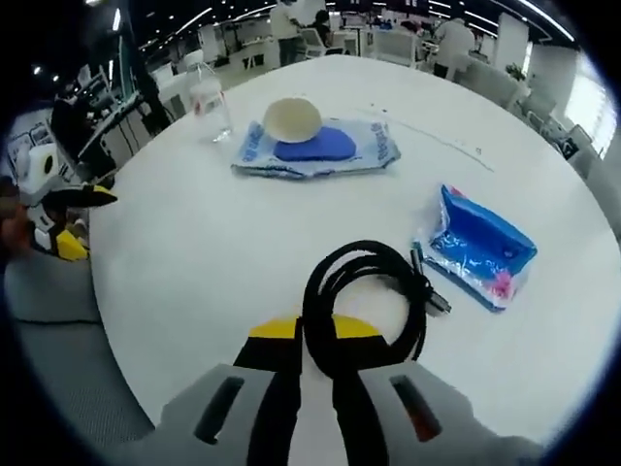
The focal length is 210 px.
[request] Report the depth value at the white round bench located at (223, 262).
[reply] 7.5 inches
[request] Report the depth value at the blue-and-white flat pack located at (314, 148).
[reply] 10.1 inches
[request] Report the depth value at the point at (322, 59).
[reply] 25.7 inches
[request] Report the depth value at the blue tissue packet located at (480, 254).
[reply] 6.2 inches
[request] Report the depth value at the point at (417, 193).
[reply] 8.6 inches
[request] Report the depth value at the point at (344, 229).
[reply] 7.9 inches
